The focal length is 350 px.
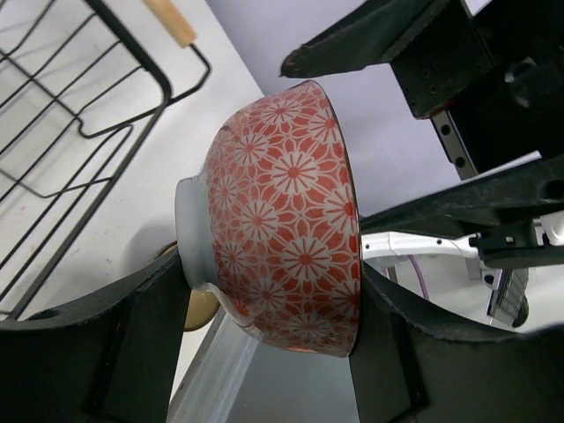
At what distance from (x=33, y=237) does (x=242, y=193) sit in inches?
13.58

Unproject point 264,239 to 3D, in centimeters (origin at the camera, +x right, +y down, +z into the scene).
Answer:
(-0.5, 0.7, 10.0)

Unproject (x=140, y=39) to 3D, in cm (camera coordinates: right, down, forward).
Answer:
(-20.1, -25.0, 49.0)

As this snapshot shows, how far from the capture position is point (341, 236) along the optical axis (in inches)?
3.79

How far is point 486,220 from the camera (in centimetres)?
15.7

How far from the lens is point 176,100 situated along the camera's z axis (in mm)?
323

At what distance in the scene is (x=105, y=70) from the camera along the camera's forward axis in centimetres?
44.0

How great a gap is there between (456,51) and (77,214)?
0.394m

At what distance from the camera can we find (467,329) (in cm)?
6.5

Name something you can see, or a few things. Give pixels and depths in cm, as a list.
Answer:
- wooden handle [172, 23]: 28.8 cm

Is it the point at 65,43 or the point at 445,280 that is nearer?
the point at 65,43

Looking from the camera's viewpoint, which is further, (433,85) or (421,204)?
(433,85)

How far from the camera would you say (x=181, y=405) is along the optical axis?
0.452 m

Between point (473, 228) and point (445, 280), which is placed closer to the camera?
point (473, 228)

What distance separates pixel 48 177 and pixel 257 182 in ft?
1.182

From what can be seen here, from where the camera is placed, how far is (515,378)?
0.042 m

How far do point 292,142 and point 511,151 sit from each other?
0.133 meters

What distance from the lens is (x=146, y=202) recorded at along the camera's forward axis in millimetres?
459
